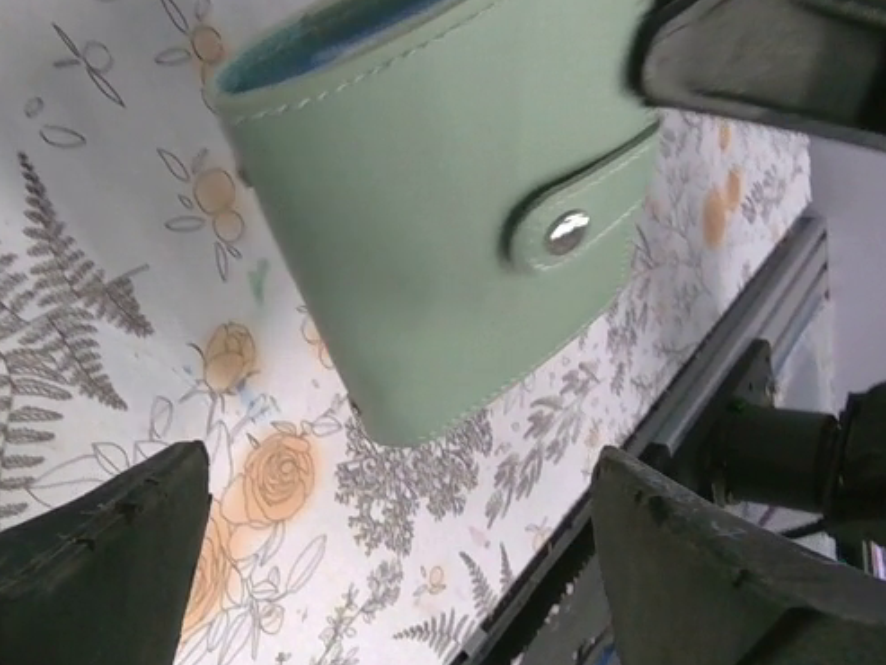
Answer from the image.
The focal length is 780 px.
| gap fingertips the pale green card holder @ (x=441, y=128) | 6 centimetres |
